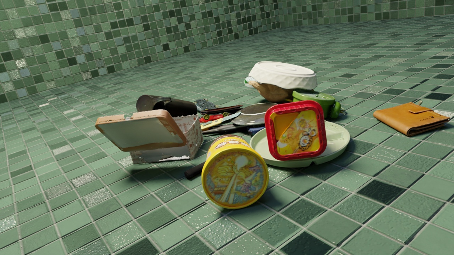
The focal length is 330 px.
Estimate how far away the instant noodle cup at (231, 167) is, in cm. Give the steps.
Endpoints: (234, 135), (234, 209)
Actual span ≈ 14.1 cm
Span in the image = 209 − 135 = 74 px
Distance = focal length × actual span / span in the image = 330 × 14.1 / 74 = 62.9 cm
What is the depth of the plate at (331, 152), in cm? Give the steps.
Endpoints: (251, 147), (350, 135)
Actual span ≈ 23.6 cm
Span in the image = √((350 − 251)² + (147 − 135)²) = 100 px
Distance = focal length × actual span / span in the image = 330 × 23.6 / 100 = 77.9 cm
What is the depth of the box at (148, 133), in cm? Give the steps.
Endpoints: (94, 126), (198, 116)
Actual span ≈ 26.2 cm
Span in the image = √((198 − 94)² + (126 − 116)²) = 104 px
Distance = focal length × actual span / span in the image = 330 × 26.2 / 104 = 83.1 cm
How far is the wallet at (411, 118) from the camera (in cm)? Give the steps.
Endpoints: (373, 113), (449, 119)
Actual span ≈ 18.3 cm
Span in the image = √((449 − 373)² + (119 − 113)²) = 76 px
Distance = focal length × actual span / span in the image = 330 × 18.3 / 76 = 79.5 cm
